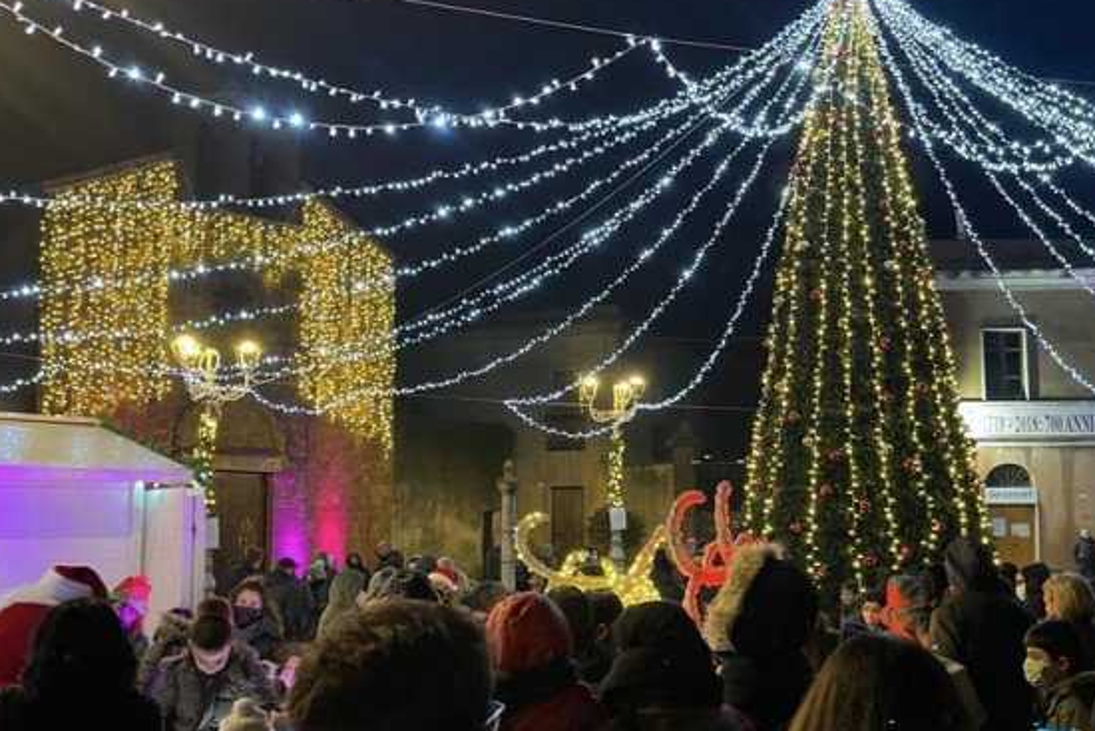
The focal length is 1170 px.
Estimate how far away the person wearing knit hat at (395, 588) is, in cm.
587.1
